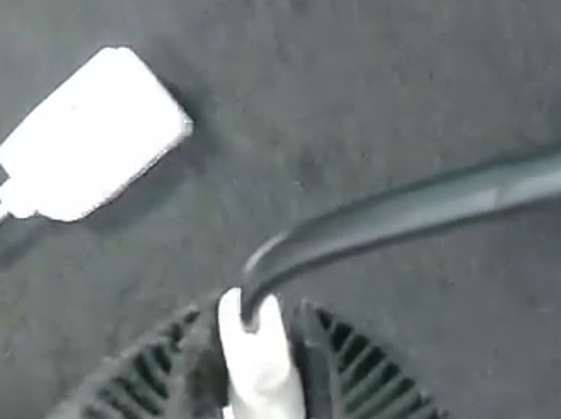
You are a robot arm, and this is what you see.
What's the z-distance of the surface at (527, 396) from the camera, in centimeters? 21.2
What's the as-the-crow-flies distance from the surface at (493, 280) to the surface at (338, 418), in centimeters? 12.9
Tell me if the surface at (338, 418) is farther away than the surface at (21, 373). no
How far from the camera would you say the surface at (285, 9) is, in centimeters? 24.3
does the surface at (367, 172) sit further than 50 cm away from the lens no
More than 50 cm between the camera and the surface at (493, 280)? no
how far away is the surface at (367, 172) from the surface at (21, 373)
Give it in centimeters. 12.4
Next, the distance between the surface at (285, 9) and the surface at (386, 120). Give it in centimeters. 4.8
